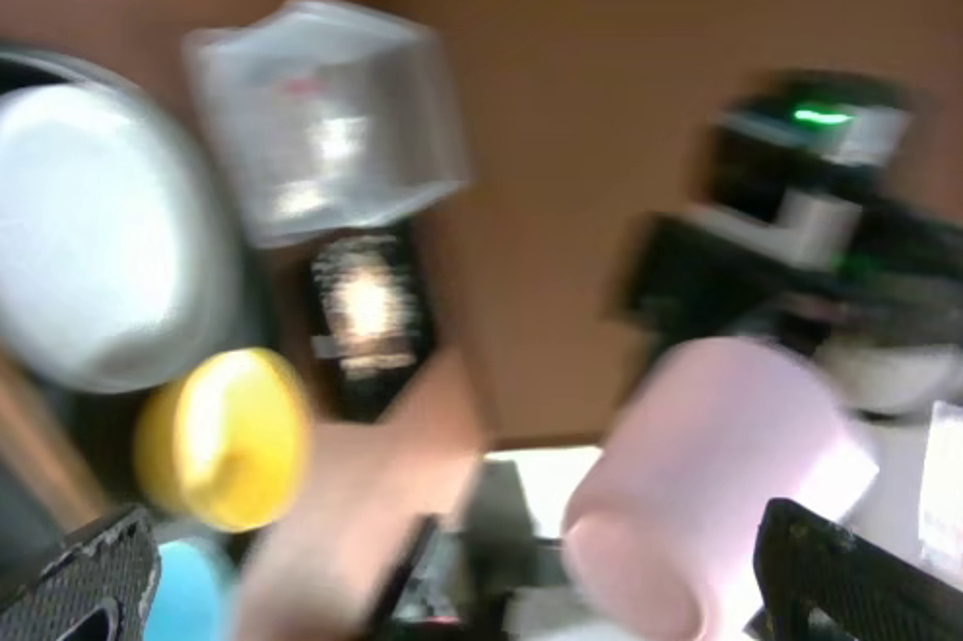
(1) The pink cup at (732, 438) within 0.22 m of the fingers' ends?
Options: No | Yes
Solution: Yes
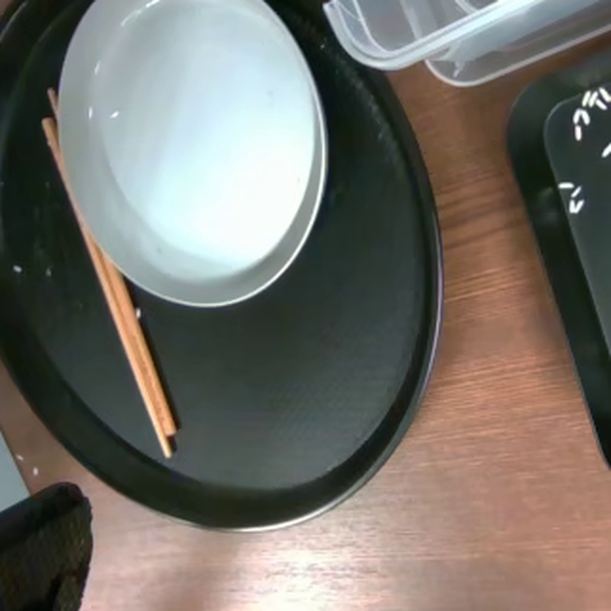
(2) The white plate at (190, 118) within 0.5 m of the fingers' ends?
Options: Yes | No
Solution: Yes
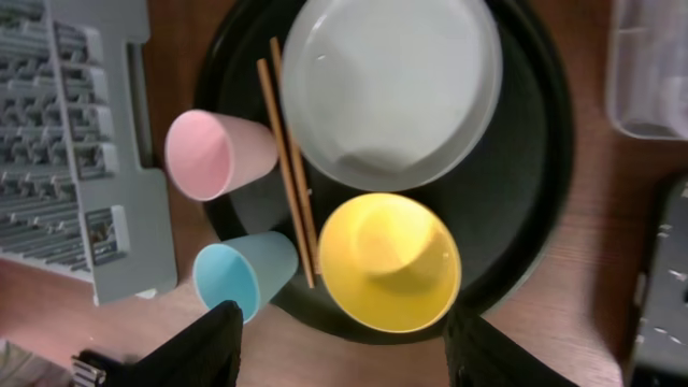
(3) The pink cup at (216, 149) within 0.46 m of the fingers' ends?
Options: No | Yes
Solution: Yes
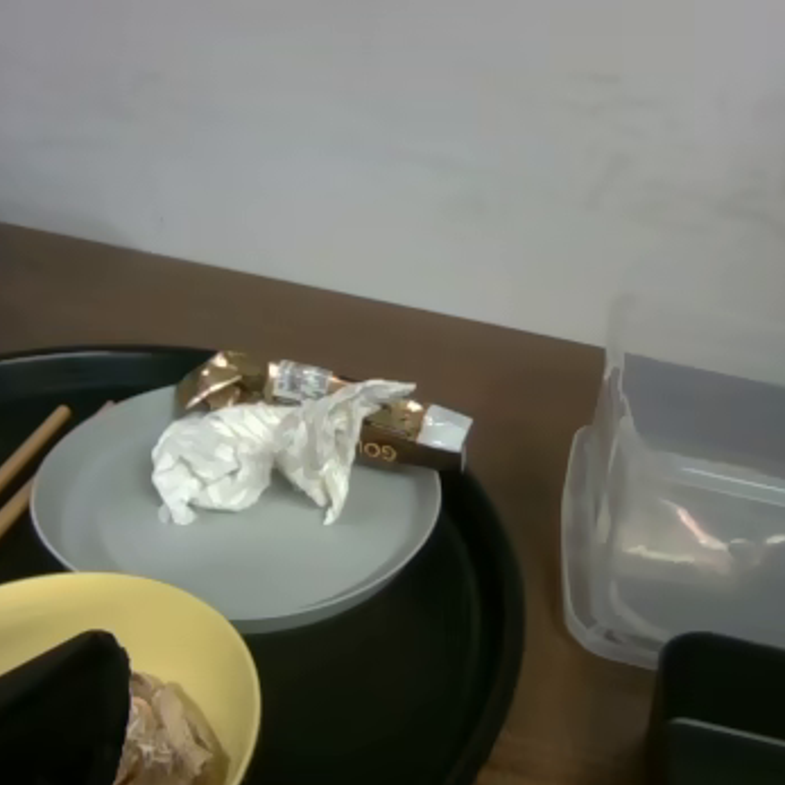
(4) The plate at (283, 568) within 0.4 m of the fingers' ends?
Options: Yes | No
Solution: Yes
